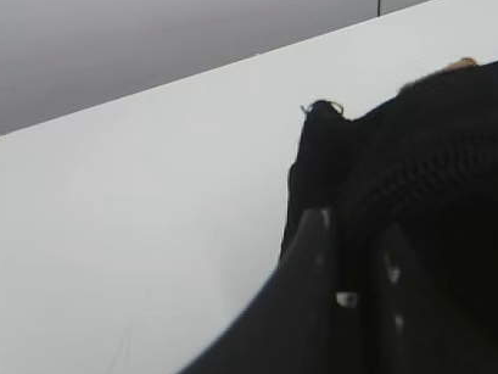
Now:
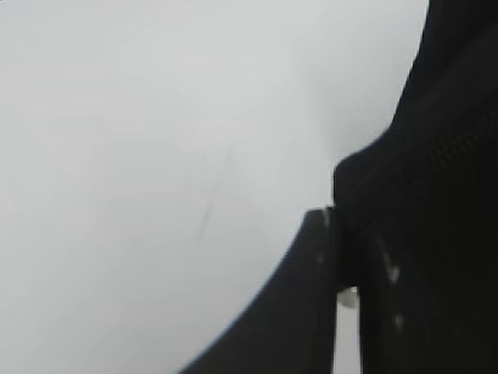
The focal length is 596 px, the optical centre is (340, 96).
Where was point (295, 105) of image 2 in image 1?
[188, 276]
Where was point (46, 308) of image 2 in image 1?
out of view
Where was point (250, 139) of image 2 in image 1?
[137, 318]
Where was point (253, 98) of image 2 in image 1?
[145, 270]
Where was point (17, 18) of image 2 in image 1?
out of view
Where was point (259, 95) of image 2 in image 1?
[152, 267]
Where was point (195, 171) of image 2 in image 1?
[74, 359]
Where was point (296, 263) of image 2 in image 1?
on the gripper
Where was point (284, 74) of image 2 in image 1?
[179, 243]
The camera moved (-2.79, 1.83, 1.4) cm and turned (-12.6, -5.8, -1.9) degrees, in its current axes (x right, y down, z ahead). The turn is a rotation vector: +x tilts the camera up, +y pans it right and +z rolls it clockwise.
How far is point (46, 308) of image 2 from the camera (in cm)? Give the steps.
In image 1: out of view, so can't triangulate
Depth: about 29.6 cm
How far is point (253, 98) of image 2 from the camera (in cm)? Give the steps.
In image 1: (145, 270)
Lens distortion: small
With the camera's turn undone = (145, 270) rotated by (12.6, 5.8, 1.9) degrees = (213, 126)
Shift in x = 213 - 253 = -40 px
Pixels from centre = 213 - 340 = -127 px
Depth = (focal length * move right - pixels from centre * move ahead) / shift = (596 * (-2.79) - (-127) * 1.4) / (-40) = (-1662.84 - (-177.8)) / (-40) = -1485.04 / (-40) = 37.1 cm
